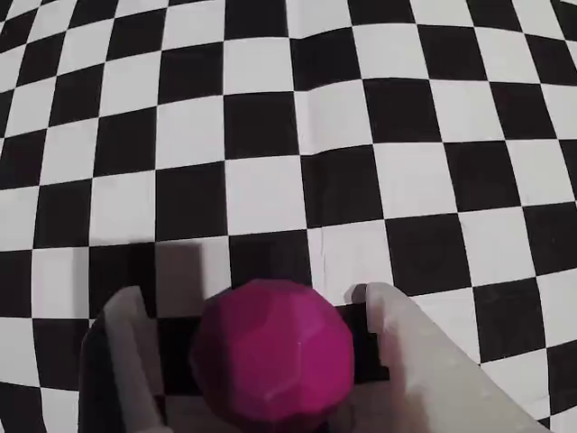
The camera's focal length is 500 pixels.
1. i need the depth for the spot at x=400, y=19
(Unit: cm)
14.1 cm
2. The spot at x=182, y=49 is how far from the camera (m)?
0.140 m
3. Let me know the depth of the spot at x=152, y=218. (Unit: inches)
4.9 in
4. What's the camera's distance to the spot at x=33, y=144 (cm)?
13.0 cm
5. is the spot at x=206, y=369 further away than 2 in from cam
Yes
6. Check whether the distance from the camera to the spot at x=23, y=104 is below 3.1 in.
No
